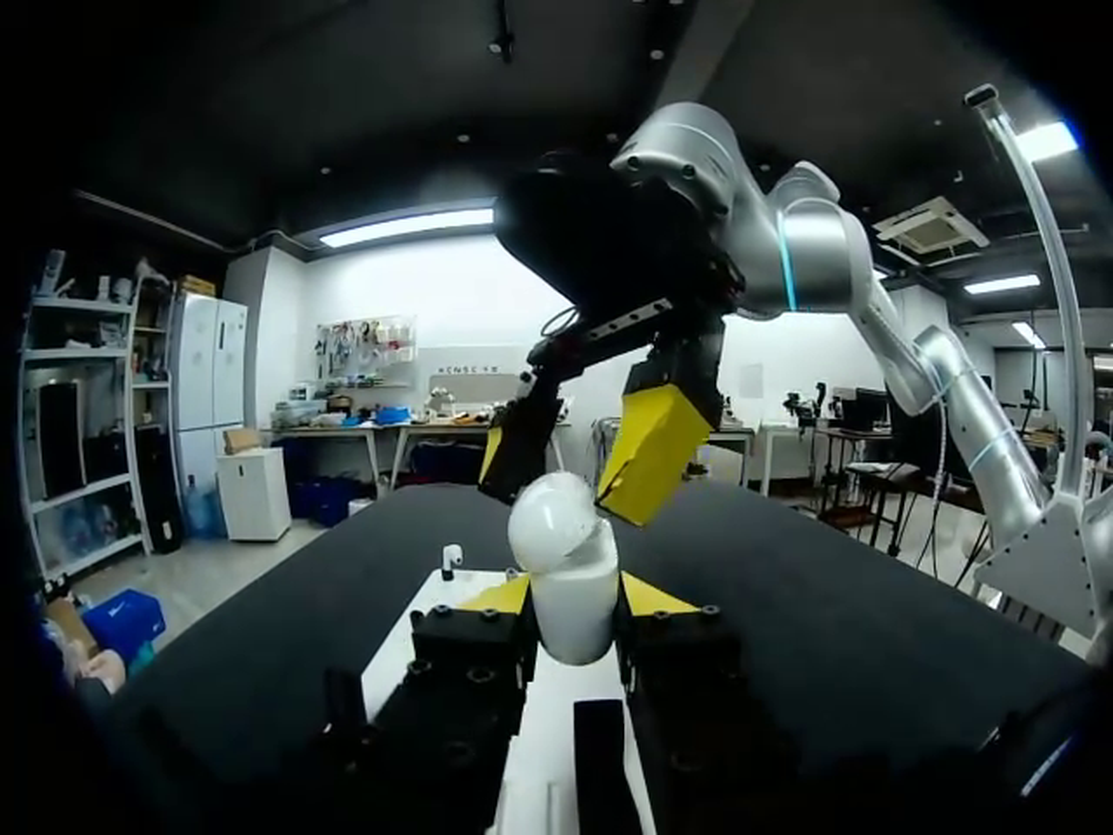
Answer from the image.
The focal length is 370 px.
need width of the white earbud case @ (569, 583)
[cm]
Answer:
Looks like 2.7 centimeters.
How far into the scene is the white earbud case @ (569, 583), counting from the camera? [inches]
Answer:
About 3.8 inches.
